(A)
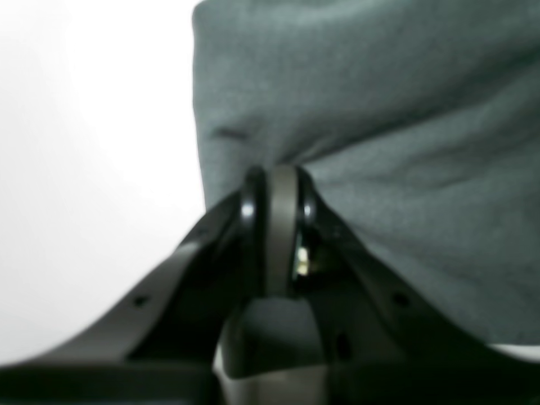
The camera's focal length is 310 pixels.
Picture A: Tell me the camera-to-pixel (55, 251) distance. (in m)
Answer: 0.109 m
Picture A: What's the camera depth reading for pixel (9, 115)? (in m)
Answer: 0.098 m
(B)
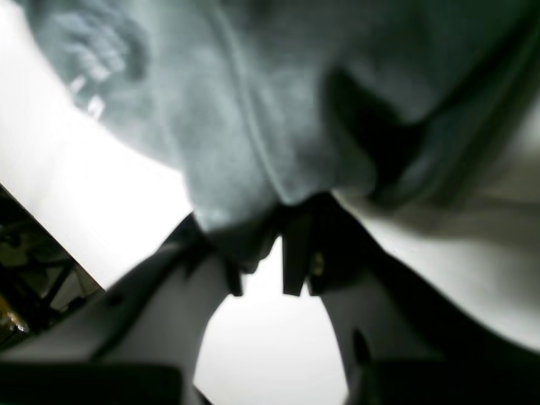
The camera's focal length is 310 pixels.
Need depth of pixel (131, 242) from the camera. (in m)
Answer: 0.346 m
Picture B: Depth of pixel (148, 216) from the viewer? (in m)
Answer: 0.277 m
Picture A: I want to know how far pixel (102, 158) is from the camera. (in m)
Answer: 0.100 m
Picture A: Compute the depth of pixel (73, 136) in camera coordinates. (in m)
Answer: 0.099 m
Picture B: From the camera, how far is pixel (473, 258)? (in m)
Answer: 0.107 m
